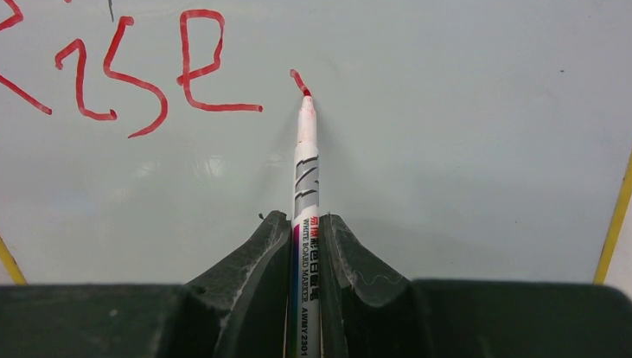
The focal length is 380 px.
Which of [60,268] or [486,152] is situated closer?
[486,152]

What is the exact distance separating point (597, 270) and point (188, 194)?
0.803ft

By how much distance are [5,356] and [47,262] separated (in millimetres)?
221

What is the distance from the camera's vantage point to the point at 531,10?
0.528ft

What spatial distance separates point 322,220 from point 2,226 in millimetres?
182

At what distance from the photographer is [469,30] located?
0.163m

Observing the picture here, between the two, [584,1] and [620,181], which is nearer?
[584,1]

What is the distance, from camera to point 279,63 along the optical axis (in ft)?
0.541

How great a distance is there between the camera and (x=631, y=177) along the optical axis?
7.93 inches

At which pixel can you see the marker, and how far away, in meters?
[305, 183], 0.140 meters

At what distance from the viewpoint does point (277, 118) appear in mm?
176

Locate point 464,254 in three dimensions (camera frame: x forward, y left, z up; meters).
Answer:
(0.217, -0.086, -0.043)

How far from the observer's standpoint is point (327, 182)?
191 mm

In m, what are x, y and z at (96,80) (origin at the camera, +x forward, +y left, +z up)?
(0.165, 0.098, 0.044)

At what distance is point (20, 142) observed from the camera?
175 millimetres

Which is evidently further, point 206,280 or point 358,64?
point 358,64

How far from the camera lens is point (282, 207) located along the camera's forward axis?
19.6cm

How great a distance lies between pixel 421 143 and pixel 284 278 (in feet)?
0.361
